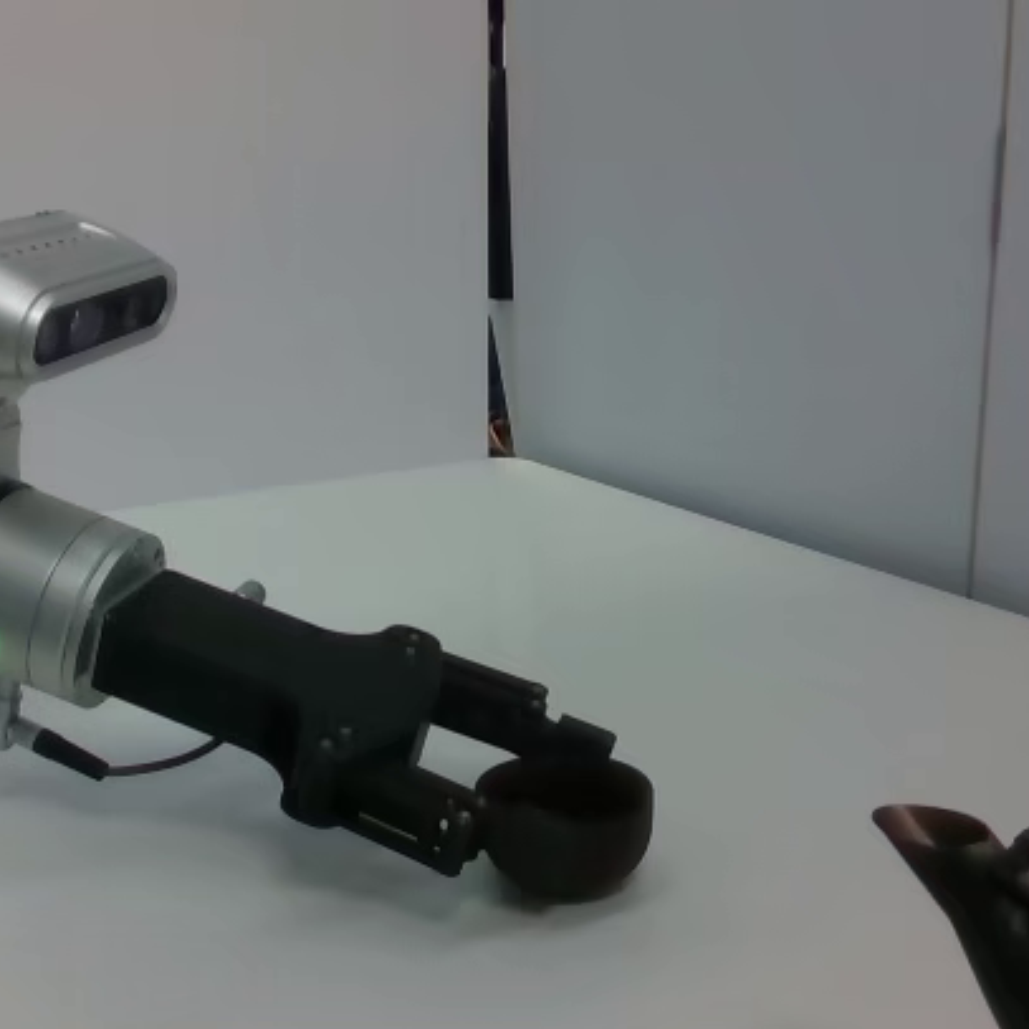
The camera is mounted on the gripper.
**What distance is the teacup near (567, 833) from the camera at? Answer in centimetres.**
Looks like 43.4 centimetres.

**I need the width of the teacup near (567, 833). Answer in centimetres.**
My estimate is 5.0 centimetres.

